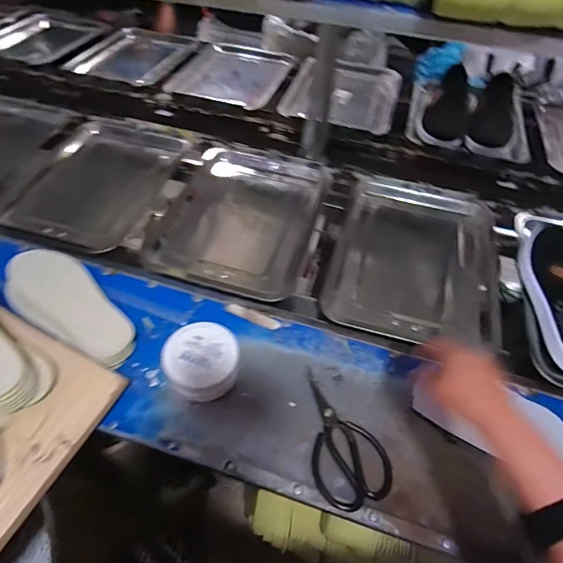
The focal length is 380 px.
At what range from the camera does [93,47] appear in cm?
117.4

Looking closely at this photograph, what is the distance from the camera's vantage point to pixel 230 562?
780 mm

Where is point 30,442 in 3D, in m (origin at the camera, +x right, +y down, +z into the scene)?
(-0.302, 0.194, 0.441)

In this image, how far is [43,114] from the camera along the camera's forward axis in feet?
2.849

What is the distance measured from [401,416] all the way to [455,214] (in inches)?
16.46

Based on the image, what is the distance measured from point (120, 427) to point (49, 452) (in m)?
0.086

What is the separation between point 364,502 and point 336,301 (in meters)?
0.281

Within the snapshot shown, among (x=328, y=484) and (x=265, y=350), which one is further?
(x=265, y=350)

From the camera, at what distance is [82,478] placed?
83.2 centimetres

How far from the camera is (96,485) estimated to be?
33.48 inches

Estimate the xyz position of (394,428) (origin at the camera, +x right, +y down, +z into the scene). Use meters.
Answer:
(0.159, 0.209, 0.529)

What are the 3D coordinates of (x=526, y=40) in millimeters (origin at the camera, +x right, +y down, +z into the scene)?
(278, -273, 445)

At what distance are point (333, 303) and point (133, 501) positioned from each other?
2.390ft

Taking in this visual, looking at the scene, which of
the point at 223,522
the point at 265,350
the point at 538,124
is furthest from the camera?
the point at 538,124

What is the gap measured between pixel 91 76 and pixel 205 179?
0.593 metres

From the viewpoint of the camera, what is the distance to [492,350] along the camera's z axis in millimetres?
547

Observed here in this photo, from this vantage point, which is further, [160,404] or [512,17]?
[160,404]

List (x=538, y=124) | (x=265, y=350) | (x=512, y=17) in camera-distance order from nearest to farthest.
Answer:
(x=512, y=17), (x=265, y=350), (x=538, y=124)

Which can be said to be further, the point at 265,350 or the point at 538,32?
the point at 265,350

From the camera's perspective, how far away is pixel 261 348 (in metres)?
0.587

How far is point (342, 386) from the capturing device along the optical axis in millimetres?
566

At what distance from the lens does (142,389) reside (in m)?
0.541

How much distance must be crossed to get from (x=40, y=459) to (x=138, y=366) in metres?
0.166
